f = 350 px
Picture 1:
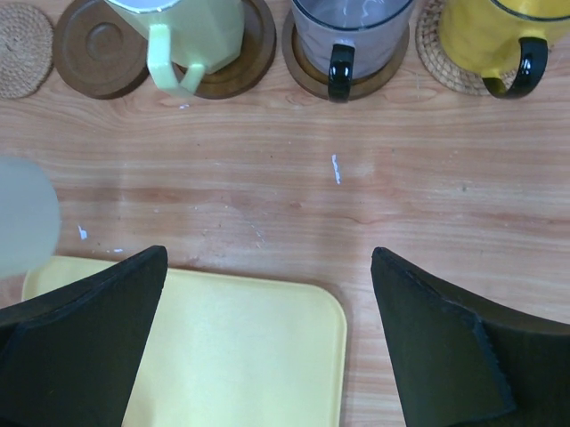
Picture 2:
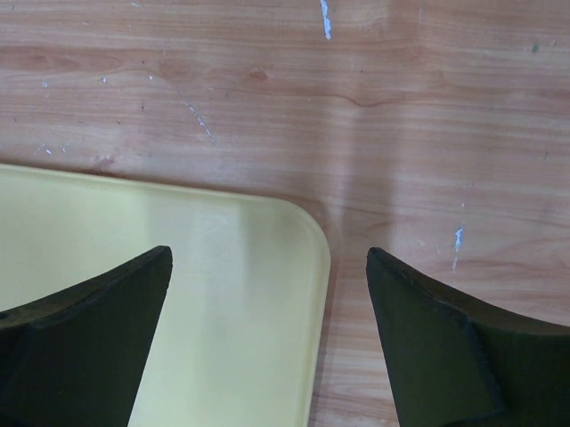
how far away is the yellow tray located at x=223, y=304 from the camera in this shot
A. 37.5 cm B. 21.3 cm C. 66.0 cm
B
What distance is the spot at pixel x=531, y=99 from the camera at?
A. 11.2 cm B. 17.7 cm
B
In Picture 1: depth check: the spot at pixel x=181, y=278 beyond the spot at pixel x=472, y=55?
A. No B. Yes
B
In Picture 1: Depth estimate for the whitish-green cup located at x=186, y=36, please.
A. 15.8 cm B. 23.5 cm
B
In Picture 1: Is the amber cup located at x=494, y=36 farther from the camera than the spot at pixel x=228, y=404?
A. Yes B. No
B
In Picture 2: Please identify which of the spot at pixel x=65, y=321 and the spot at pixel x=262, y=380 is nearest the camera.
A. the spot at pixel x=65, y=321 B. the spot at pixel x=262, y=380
A
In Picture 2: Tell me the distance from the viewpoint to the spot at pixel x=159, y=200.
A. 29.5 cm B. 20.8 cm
B
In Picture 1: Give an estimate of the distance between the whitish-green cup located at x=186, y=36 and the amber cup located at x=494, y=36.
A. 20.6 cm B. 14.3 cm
A
